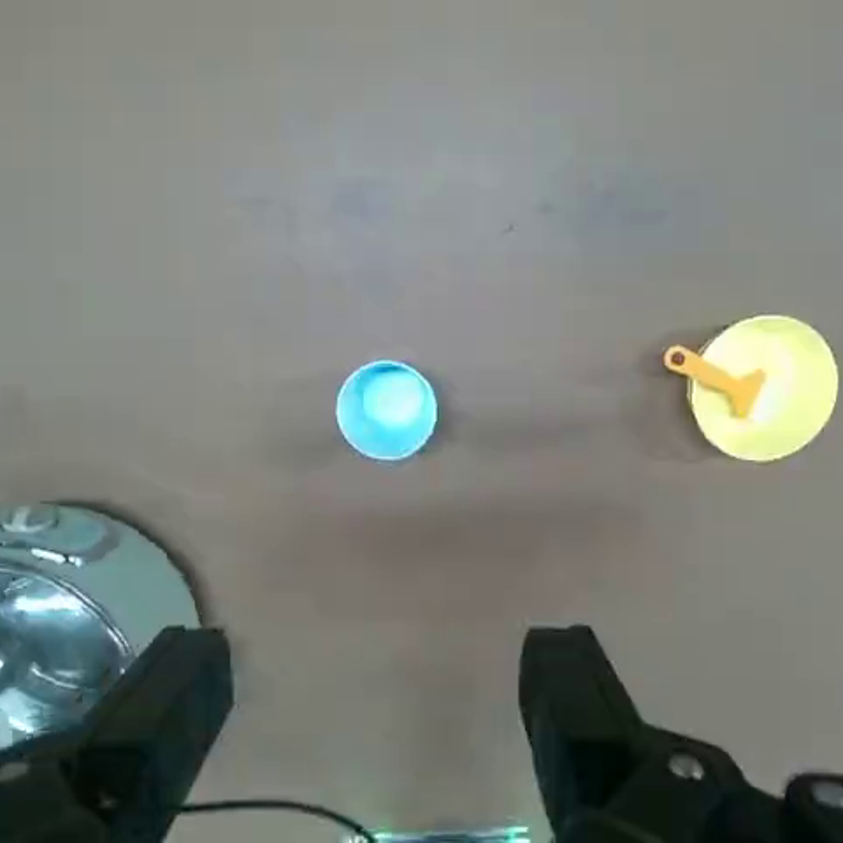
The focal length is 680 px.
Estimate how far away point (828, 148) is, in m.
0.555
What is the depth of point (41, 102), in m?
0.557
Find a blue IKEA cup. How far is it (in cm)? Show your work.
Position in the image: (383, 410)
Edges: (336, 410), (438, 410)
Size in the image = 438 - 336 = 102 px
Real size: about 8.2 cm
Distance = focal length * real size / size in the image = 680 * 8.2 / 102 = 54.7 cm
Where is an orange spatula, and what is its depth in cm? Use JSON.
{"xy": [713, 374], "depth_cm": 55.6}
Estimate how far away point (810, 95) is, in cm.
54.8
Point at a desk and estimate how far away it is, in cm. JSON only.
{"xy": [420, 158], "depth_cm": 56.1}
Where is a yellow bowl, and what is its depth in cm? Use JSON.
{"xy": [782, 413], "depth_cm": 58.8}
